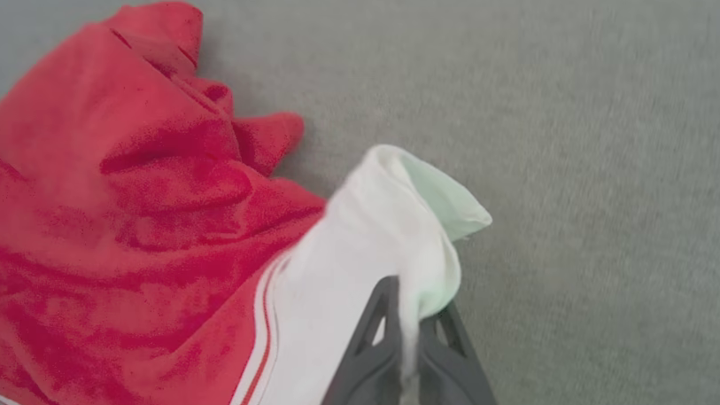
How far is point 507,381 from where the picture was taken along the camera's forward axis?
0.175 metres

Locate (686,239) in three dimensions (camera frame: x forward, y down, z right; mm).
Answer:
(179, 16, 144)

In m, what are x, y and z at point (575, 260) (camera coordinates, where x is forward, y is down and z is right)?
(0.186, 0.026, 0.096)

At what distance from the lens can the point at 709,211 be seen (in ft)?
0.594

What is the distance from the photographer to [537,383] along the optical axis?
0.172 m

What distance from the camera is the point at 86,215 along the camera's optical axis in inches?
8.03

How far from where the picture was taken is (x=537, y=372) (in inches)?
6.81

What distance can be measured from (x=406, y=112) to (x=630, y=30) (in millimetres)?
136

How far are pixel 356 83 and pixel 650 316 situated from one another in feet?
0.626

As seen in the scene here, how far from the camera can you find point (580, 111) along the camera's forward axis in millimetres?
217

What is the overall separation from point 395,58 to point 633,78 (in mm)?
131

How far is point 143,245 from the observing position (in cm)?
19.9

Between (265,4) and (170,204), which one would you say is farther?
(265,4)

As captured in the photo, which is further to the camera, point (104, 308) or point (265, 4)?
point (265, 4)

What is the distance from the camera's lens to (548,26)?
24.8 centimetres

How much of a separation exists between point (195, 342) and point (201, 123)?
0.088m

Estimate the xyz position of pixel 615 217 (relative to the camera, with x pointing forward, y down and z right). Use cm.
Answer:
(18.9, 0.7, 11.6)

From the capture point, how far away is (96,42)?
0.632 ft

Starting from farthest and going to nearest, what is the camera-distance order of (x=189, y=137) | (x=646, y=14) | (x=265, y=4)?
(x=265, y=4), (x=646, y=14), (x=189, y=137)

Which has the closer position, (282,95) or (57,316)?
(57,316)

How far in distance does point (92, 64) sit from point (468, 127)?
0.172 meters

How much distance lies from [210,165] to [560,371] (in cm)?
17.0

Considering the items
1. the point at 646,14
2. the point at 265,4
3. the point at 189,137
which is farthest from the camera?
the point at 265,4
